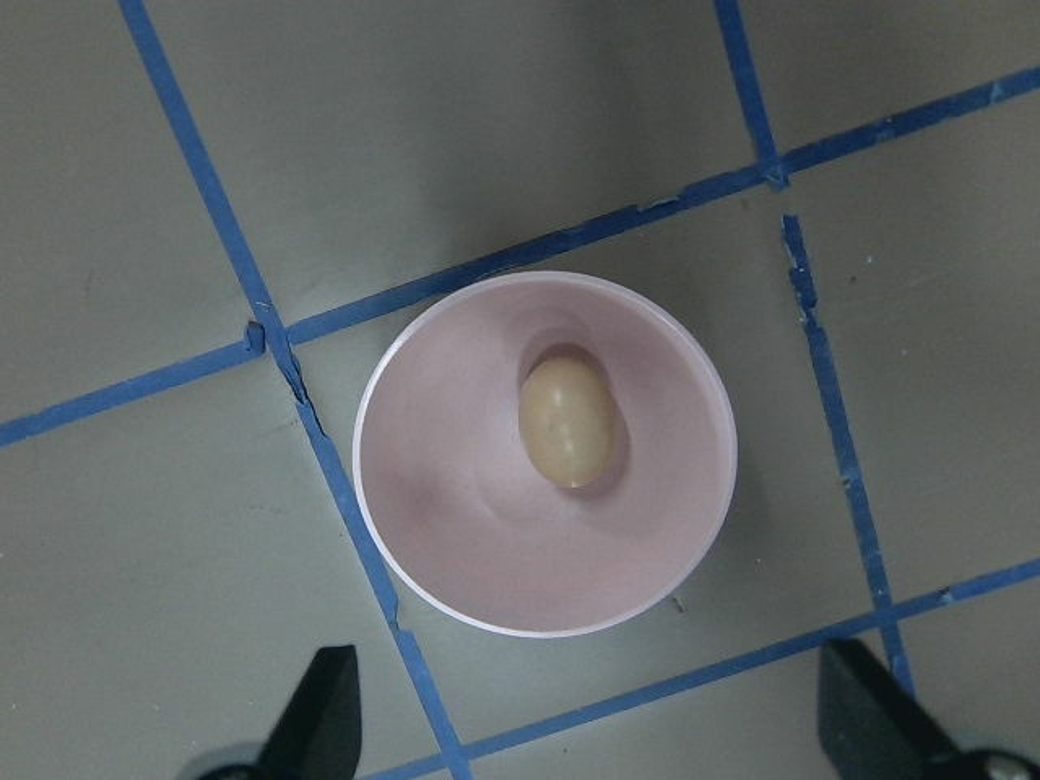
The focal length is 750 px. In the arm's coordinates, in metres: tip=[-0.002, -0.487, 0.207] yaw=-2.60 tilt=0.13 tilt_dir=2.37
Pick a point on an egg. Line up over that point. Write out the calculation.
Egg: pixel (569, 410)
Where the gripper would land: (540, 437)
Error right in the picture ≈ 0.013 m
Error up in the picture ≈ 0.012 m
Picture right, in the arm's axes = (cos(yaw), sin(yaw)) = (cos(-2.60), sin(-2.60)) = (-0.857, -0.516)
Picture up, in the arm's axes = (-sin(yaw), cos(yaw)) = (0.516, -0.857)
Move = error right * picture right + error up * picture up = 0.013 * (-0.857, -0.516) + 0.012 * (0.516, -0.857) = (-0.005, -0.017) m
New position = tip + move = (-0.002, -0.487) + (-0.005, -0.017) = (-0.007, -0.504) m
Length of the move = sqrt((-0.005)^2 + (-0.017)^2) = 0.018 m
Lined up before the move (within 0.02 m)? 0.018 < 0.02, so yes
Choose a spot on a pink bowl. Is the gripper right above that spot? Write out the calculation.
Pink bowl: pixel (522, 556)
Where the gripper would land: (540, 437)
Error right in the picture ≈ -0.008 m
Error up in the picture ≈ -0.058 m
Picture right, in the arm's axes = (cos(yaw), sin(yaw)) = (cos(-2.60), sin(-2.60)) = (-0.857, -0.516)
Picture up, in the arm's axes = (-sin(yaw), cos(yaw)) = (0.516, -0.857)
Move = error right * picture right + error up * picture up = -0.008 * (-0.857, -0.516) + (-0.058) * (0.516, -0.857) = (-0.023, 0.054) m
New position = tip + move = (-0.002, -0.487) + (-0.023, 0.054) = (-0.025, -0.433) m
Length of the move = sqrt((-0.023)^2 + 0.054^2) = 0.059 m
Lined up (within 0.02 m)? 0.059 >= 0.02, so no
